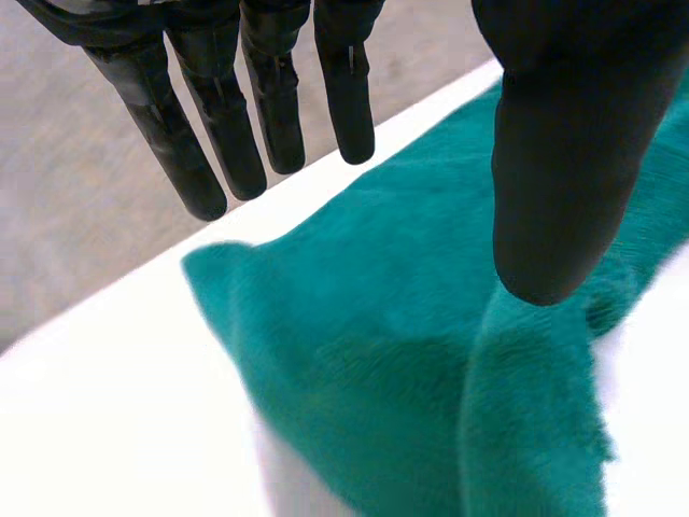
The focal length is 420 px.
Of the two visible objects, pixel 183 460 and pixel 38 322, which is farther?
pixel 38 322

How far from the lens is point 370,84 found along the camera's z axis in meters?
0.74

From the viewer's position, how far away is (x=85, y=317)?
583mm

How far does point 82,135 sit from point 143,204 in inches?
4.79

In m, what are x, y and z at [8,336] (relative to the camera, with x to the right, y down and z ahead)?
(-0.498, 0.110, 0.618)

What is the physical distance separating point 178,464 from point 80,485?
93 millimetres

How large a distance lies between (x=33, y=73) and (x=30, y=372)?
384 mm

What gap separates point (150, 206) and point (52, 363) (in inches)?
10.15

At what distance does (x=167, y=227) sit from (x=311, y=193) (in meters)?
0.25

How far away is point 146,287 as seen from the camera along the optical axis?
0.58m

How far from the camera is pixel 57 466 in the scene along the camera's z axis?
1.215 ft

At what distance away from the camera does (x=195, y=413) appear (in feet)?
1.18

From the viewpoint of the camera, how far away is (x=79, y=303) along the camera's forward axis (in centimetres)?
64.1

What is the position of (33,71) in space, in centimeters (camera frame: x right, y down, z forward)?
(-40.7, -24.9, 54.7)

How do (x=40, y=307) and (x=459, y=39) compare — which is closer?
(x=40, y=307)

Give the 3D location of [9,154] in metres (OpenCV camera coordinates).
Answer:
(-0.450, -0.144, 0.561)

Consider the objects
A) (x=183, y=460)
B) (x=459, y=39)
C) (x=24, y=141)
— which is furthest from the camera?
(x=459, y=39)

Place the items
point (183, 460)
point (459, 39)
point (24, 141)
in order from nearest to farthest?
point (183, 460)
point (24, 141)
point (459, 39)

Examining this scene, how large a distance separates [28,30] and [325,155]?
435mm

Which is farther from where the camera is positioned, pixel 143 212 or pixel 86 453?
pixel 143 212

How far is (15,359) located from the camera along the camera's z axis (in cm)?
56.5

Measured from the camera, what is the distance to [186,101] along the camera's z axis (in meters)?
0.63

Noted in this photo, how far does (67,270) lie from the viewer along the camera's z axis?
62.7 cm
